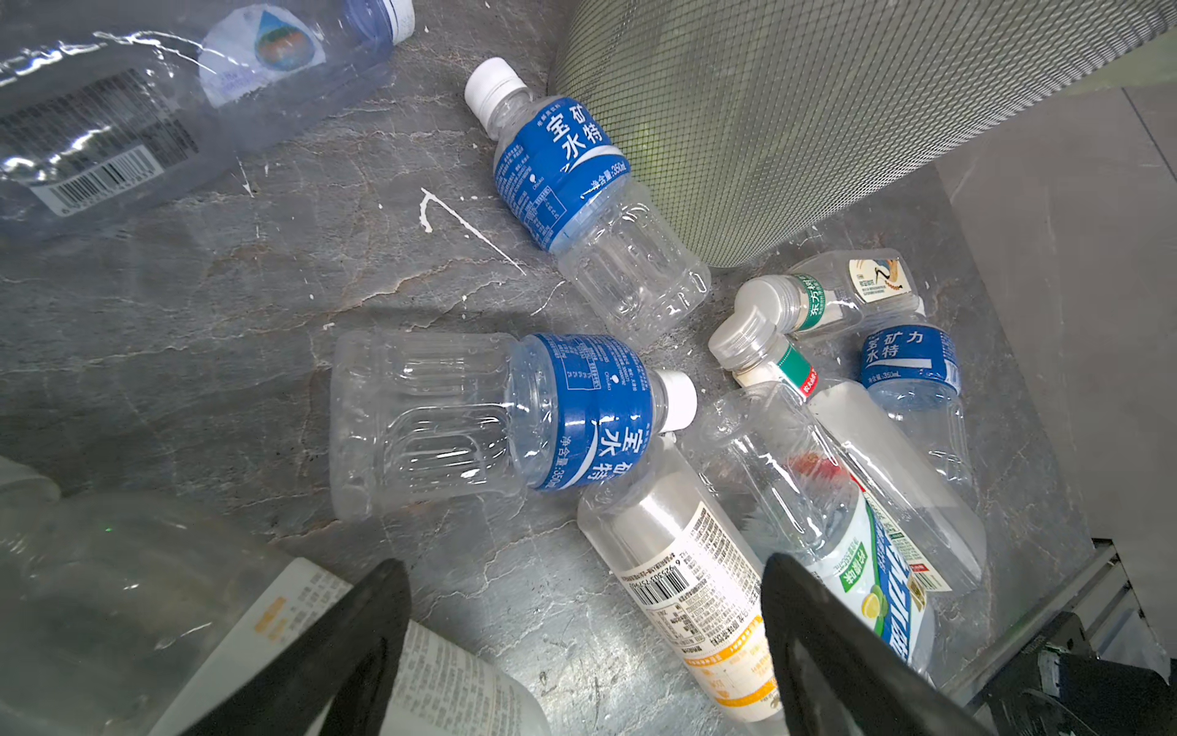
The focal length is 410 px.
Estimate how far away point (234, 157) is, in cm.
17.0
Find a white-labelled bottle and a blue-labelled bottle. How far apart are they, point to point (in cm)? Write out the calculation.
White-labelled bottle: pixel (656, 525), depth ≈ 17.4 cm
Blue-labelled bottle: pixel (586, 210), depth ≈ 20.4 cm
Offset across the image ≈ 13.7 cm
Depth offset = 20.4 - 17.4 = 3.0 cm
Distance = √(offset across the image² + depth offset²) = √(13.7² + 3.0²) = 14.0 cm
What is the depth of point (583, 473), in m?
0.169
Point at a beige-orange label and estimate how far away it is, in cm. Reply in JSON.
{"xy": [696, 589], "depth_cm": 17.4}
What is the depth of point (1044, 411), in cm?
56.1
